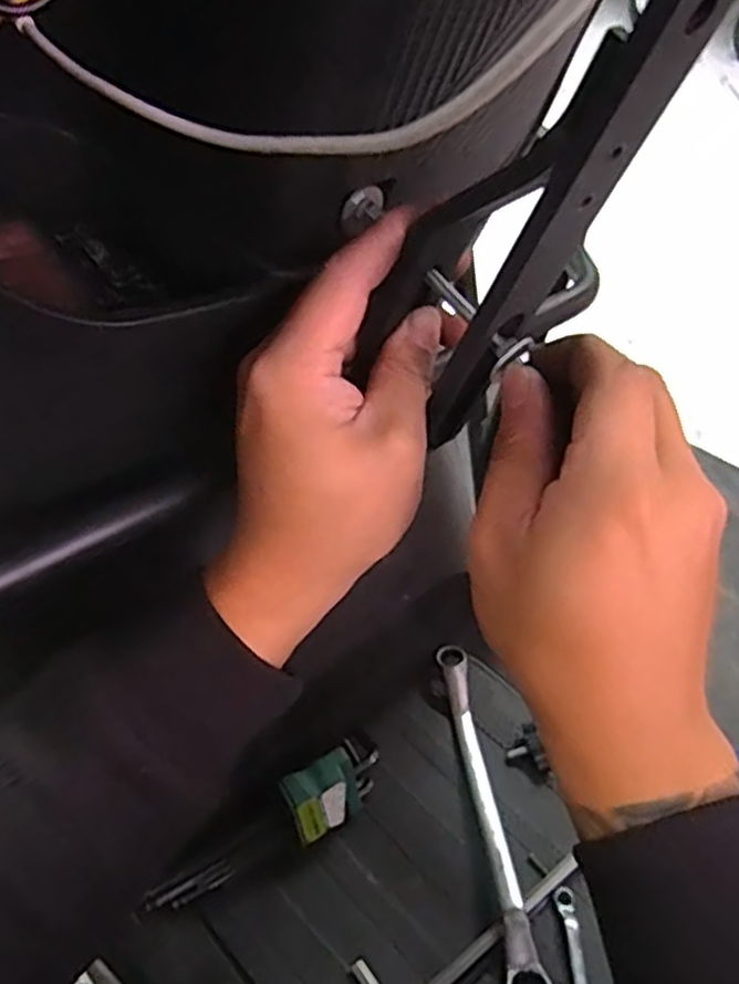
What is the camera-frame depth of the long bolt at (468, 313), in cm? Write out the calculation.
Edge pixels: (431, 270), (502, 371)
True size parallel to the image plane ≈ 4.7 cm
Size in the image = sqrt((502 - 431)^2 + (371 - 270)^2) = 123 px
Focal length ≈ 770 px
Distance from the camera = focal length * true size / size in the image = 770 * 4.7 / 123 = 29.4 cm
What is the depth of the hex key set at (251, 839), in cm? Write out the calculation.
Edge pixels: (143, 913), (379, 756)
True size parallel to the image plane ≈ 19.1 cm
Size in the image = sqrt((379 - 143)^2 + (913 - 756)^2) = 283 px
Distance from the camera = focal length * true size / size in the image = 770 * 19.1 / 283 = 52.0 cm
